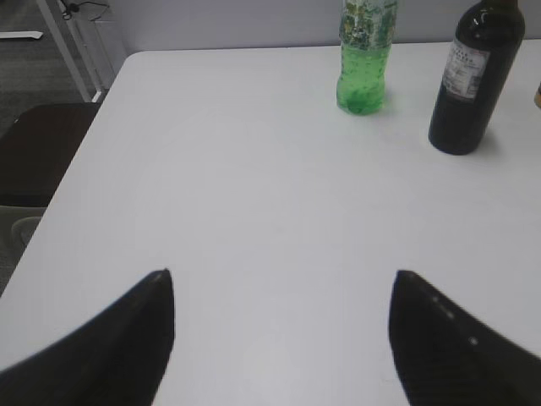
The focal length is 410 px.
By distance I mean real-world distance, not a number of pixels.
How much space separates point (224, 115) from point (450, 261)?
323 mm

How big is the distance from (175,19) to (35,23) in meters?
1.769

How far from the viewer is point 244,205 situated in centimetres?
43.7

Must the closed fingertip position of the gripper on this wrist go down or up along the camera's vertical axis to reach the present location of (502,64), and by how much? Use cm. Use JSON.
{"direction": "up", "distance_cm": 15.0}

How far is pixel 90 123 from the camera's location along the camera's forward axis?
2.786ft

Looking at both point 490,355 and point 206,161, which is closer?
point 490,355

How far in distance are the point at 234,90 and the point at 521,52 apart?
420 millimetres

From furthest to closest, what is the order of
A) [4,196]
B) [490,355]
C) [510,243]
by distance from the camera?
[4,196]
[510,243]
[490,355]

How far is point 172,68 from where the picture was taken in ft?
2.054

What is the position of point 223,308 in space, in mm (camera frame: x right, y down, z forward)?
(-43, 101, 359)

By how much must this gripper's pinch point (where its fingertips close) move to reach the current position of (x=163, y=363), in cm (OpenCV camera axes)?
(-3.1, 1.3, -1.0)

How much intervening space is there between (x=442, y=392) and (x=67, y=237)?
412 millimetres

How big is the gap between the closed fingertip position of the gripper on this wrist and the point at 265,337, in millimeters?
237

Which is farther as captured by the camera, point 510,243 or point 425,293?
point 510,243

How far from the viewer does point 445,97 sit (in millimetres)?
442

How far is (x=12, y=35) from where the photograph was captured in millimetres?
1914

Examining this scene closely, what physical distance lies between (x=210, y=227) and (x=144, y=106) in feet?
0.781

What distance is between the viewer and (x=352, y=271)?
37.7 centimetres

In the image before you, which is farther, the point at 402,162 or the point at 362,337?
the point at 402,162

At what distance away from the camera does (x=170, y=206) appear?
0.441 meters

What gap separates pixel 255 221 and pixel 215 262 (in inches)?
2.38

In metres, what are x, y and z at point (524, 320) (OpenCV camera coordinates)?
(0.203, 0.105, 0.338)

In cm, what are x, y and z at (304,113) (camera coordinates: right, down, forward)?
(4.1, -10.0, 53.6)

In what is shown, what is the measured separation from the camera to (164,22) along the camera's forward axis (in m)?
0.632

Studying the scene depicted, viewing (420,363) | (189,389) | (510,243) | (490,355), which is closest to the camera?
(490,355)

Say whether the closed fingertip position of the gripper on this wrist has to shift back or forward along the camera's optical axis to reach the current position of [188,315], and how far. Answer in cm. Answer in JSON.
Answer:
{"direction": "forward", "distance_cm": 23.7}

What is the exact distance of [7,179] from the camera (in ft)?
2.462
